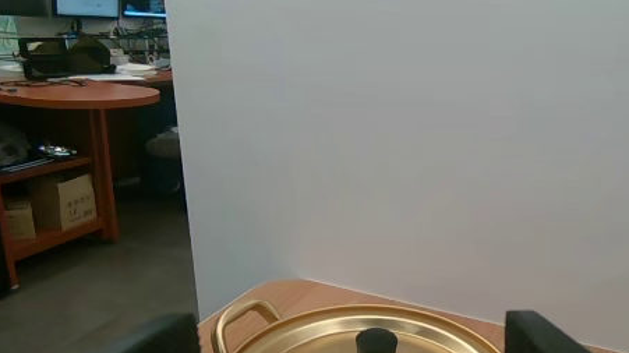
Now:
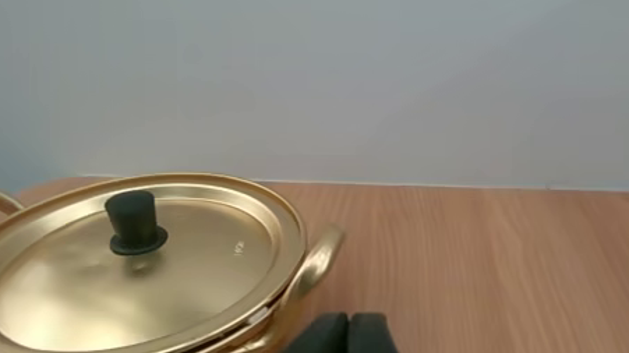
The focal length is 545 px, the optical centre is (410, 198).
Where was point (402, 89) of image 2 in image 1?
[623, 254]
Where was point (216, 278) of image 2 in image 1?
out of view
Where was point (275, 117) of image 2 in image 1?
[490, 259]
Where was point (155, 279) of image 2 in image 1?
out of view
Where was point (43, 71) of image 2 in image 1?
[303, 188]
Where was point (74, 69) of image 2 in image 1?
[327, 189]
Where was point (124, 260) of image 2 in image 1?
out of view
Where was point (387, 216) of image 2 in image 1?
out of view
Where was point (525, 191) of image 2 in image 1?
out of view
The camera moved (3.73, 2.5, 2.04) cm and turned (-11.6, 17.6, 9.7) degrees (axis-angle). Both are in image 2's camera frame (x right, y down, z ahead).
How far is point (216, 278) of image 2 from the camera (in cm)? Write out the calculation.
Match in image 1: out of view, so can't triangulate
Depth by eye ≈ 25.4 cm
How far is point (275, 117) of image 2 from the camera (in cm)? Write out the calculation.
Match in image 1: (490, 259)
Lens distortion: small
Without the rotation = (490, 259) rotated by (11.6, -17.6, -9.7) degrees = (321, 148)
Parallax in x = 321 − 275 = 46 px
Pixels from centre = 321 − 410 = -89 px
Depth = (focal length × move right − pixels from centre × move ahead) / parallax = (545 × 3.73 − (-89) × 2.04) / 46 = (2032.85 − (-181.56)) / 46 = 2214.41 / 46 = 48.1 cm
